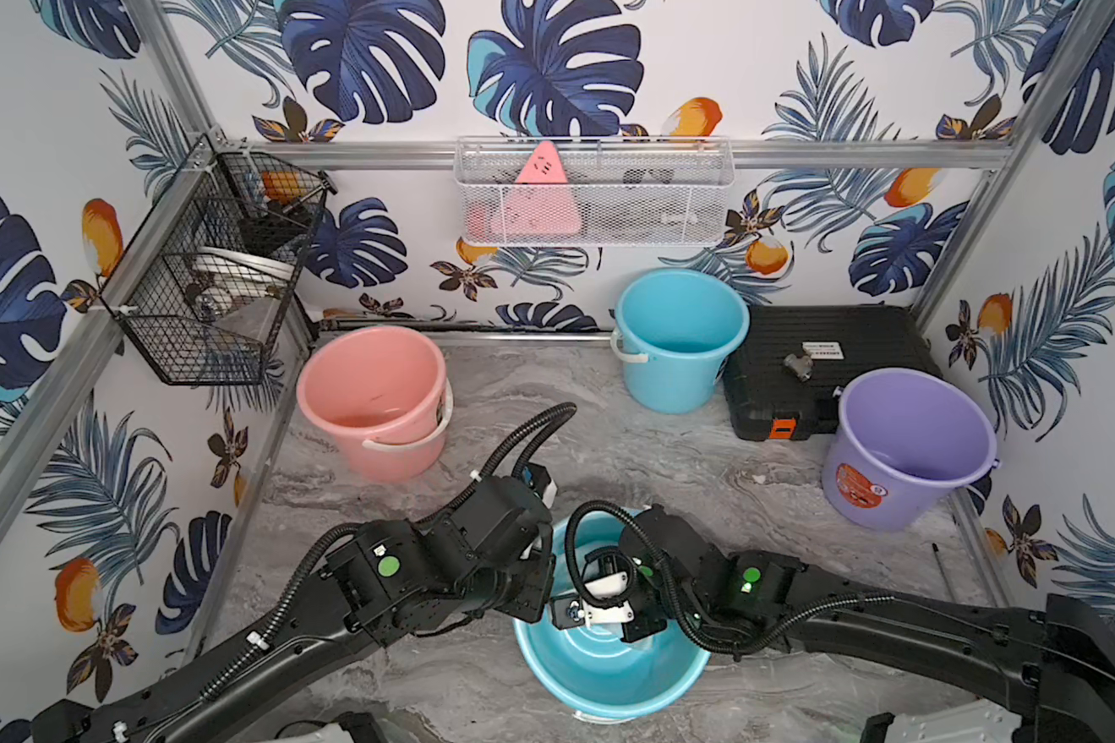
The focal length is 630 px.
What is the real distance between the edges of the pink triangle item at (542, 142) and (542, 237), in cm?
13.3
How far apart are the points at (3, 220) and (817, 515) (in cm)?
107.4
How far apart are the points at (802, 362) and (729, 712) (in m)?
0.573
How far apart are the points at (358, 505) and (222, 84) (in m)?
0.636
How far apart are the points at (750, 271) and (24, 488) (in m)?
1.062
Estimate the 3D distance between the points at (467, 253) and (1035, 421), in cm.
93.4
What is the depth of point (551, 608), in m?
0.650
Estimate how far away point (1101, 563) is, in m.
0.806
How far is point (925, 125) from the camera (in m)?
0.936
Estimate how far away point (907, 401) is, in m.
0.921
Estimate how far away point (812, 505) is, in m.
1.014
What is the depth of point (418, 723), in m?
0.813
